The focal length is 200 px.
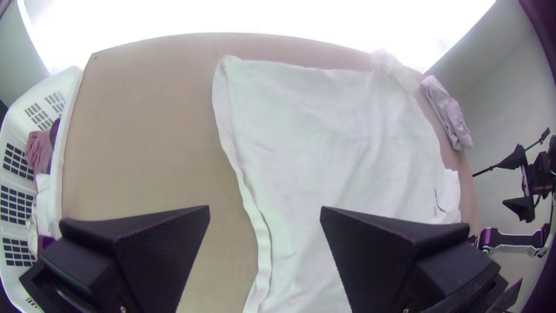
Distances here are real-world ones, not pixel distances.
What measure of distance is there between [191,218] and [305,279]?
21.9 cm

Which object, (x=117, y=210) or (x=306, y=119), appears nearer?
(x=117, y=210)

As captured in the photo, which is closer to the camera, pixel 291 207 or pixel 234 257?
pixel 234 257

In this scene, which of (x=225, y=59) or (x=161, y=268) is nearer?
(x=161, y=268)

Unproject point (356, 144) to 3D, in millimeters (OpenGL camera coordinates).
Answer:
(170, 30, -338)

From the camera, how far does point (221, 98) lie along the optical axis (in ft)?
1.003

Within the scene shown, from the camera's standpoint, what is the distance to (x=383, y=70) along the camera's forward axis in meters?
0.469

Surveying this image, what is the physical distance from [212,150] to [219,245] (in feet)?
0.424

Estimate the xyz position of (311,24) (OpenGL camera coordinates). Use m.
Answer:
(0.117, 0.336, -0.400)

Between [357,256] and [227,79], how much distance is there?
327 mm

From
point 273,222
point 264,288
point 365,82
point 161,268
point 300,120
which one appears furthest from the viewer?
point 365,82

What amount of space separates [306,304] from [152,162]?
28.7 centimetres

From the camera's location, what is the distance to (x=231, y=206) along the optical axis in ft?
0.833

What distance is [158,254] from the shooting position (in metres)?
0.060

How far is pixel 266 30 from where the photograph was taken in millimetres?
398

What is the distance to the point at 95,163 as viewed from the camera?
0.222m

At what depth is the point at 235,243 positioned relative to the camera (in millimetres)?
238

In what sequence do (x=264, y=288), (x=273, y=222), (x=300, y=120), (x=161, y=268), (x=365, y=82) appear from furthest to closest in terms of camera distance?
1. (x=365, y=82)
2. (x=300, y=120)
3. (x=273, y=222)
4. (x=264, y=288)
5. (x=161, y=268)

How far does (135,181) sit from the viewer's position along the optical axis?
0.763ft

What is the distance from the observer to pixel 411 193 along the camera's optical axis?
326mm

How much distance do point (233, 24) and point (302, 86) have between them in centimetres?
21.6

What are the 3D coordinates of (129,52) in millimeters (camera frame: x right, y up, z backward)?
(-280, 224, -300)

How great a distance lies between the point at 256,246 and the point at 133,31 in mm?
477
